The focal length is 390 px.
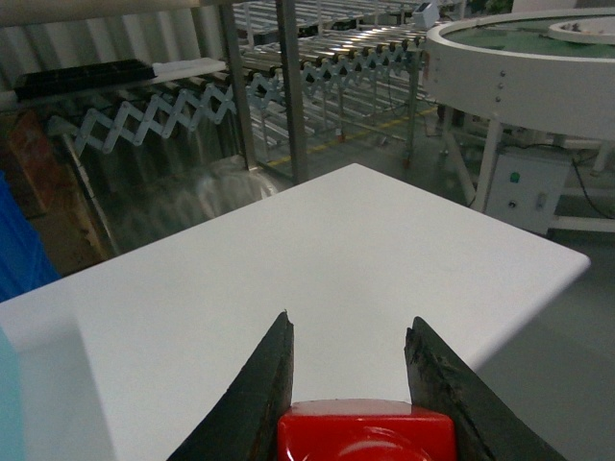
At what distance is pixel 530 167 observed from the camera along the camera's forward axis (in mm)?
1484

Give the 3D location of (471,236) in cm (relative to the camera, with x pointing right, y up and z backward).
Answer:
(24.8, 0.5, -60.5)

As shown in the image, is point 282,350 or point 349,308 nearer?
point 282,350

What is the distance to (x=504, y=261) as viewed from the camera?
548 mm

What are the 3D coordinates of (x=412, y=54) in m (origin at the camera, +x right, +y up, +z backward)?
(0.573, 1.081, -2.220)

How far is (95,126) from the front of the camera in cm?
142.6

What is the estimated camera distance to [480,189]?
5.359 feet

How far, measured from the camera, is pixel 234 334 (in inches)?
18.44

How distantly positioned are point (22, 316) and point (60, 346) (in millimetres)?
106

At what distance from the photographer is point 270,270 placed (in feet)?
1.89

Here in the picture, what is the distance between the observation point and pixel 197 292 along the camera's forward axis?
544 mm

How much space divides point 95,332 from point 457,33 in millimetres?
2281

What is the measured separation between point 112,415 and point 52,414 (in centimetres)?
6.5

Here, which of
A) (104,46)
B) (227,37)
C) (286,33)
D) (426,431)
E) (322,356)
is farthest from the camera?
(104,46)

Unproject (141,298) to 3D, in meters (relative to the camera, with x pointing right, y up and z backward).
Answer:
(-0.243, -0.082, -0.542)

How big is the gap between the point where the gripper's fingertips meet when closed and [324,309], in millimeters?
401

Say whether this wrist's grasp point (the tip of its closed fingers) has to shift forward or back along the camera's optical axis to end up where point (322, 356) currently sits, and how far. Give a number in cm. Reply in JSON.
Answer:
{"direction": "forward", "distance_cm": 33.0}

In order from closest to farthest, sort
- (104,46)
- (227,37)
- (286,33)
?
(286,33) → (227,37) → (104,46)

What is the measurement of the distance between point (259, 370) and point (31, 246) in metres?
0.98

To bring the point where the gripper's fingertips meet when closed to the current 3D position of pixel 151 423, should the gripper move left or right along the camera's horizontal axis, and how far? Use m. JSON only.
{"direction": "left", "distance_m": 0.168}

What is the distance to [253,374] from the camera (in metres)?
0.08

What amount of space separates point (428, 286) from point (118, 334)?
1.326 ft

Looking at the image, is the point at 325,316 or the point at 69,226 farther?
the point at 69,226

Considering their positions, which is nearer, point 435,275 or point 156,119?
point 435,275

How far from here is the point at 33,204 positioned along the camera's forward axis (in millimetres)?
942

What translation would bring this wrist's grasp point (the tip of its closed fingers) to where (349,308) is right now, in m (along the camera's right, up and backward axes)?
(0.036, -0.065, -0.392)

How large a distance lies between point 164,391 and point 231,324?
4.33 inches
